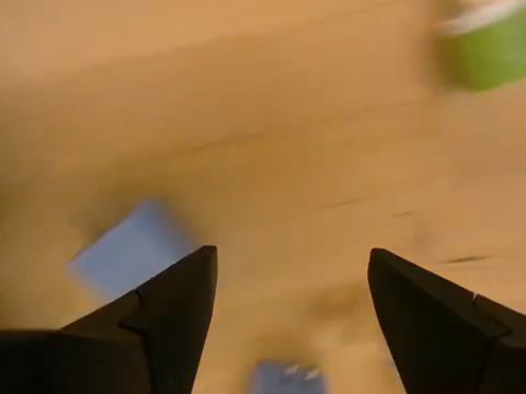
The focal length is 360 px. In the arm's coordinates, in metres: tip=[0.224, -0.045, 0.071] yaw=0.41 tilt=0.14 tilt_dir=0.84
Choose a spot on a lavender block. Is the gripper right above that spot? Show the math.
Lavender block: pixel (132, 248)
Spot straight below the gripper: (258, 191)
Gap right in the picture: about -0.062 m
Gap up in the picture: about -0.018 m
Picture right, in the arm's axes = (cos(yaw), sin(yaw)) = (cos(0.41), sin(0.41)) = (0.917, 0.399)
Picture up, in the arm's axes = (-sin(yaw), cos(yaw)) = (-0.399, 0.917)
Move = gap right * picture right + gap up * picture up = -0.062 * (0.917, 0.399) + (-0.018) * (-0.399, 0.917) = (-0.050, -0.041) m
Goal = tip + move = (0.224, -0.045) + (-0.050, -0.041) = (0.174, -0.086) m
Distance to move = sqrt((-0.050)^2 + (-0.041)^2) = 0.065 m
Lined up (within 0.02 m)? 0.065 >= 0.02, so no
